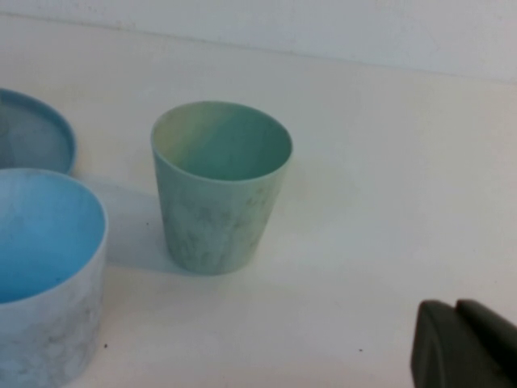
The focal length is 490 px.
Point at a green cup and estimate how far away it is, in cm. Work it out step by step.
Location: (221, 153)
Opposite edges: (222, 102), (222, 272)
Span in pixels = 272 - 102 = 170 px
Actual span ≈ 10.7 cm
Depth = focal length * actual span / span in pixels = 490 * 10.7 / 170 = 30.8 cm
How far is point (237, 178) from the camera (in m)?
0.329
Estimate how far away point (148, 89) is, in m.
0.472
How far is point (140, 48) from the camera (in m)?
0.528
